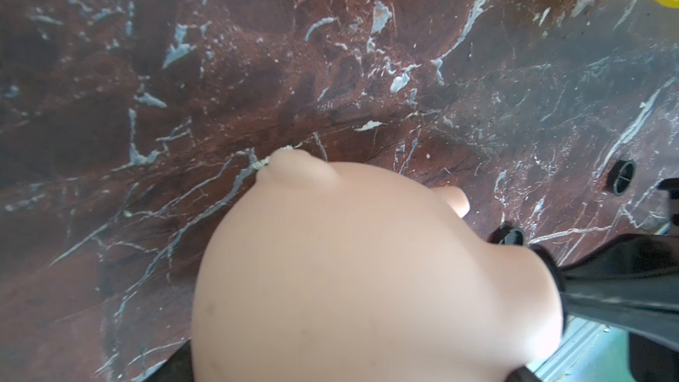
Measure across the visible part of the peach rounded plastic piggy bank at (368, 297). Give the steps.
Physical size ≈ 9.5 cm
Edges: (195, 297), (559, 297)
Size in pixels = 559 − 195 = 364 px
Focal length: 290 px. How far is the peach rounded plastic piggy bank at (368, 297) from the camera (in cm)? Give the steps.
Distance from the camera = focal length × physical size ÷ size in pixels = 290 × 9.5 ÷ 364 = 7.6 cm
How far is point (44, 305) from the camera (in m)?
0.118
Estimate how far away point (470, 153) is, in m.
0.196
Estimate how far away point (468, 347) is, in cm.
6.8
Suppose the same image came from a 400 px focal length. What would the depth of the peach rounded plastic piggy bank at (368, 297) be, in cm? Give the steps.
Distance from the camera = focal length × physical size ÷ size in pixels = 400 × 9.5 ÷ 364 = 10.4 cm
